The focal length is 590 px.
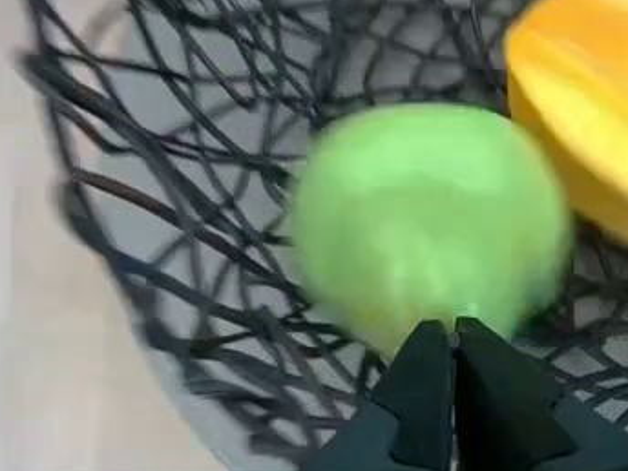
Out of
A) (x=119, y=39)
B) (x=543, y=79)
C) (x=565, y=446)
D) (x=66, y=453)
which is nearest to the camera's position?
(x=565, y=446)

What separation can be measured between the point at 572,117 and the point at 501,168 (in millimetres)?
30

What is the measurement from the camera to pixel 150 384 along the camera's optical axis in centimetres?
24.0

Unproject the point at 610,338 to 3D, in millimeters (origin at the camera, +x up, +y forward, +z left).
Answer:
(-37, 201, -108)

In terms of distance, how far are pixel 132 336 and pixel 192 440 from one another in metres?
0.049

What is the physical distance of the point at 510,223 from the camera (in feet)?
0.405

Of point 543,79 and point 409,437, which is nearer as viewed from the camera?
point 409,437

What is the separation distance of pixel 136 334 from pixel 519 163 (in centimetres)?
17.1

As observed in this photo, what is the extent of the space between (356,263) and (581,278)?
0.406ft

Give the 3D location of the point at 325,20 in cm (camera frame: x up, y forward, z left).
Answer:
(9.3, 26.1, -0.6)

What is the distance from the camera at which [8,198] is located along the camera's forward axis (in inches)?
10.98

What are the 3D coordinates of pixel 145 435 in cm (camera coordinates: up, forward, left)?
(-7.7, 23.5, 6.4)

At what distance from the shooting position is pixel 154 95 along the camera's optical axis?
27.1 cm

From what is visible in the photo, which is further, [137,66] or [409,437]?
[137,66]

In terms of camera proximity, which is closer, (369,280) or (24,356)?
(369,280)

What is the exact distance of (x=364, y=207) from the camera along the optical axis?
12.6 cm

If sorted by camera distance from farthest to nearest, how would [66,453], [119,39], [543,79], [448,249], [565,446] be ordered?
[119,39]
[66,453]
[543,79]
[448,249]
[565,446]

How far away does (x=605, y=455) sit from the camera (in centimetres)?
5.6

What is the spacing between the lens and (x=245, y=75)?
0.259 m

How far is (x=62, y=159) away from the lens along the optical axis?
27.5cm

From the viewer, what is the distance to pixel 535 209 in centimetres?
12.9

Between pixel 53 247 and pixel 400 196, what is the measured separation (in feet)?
0.628

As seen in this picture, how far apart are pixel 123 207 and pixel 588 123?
0.628 feet
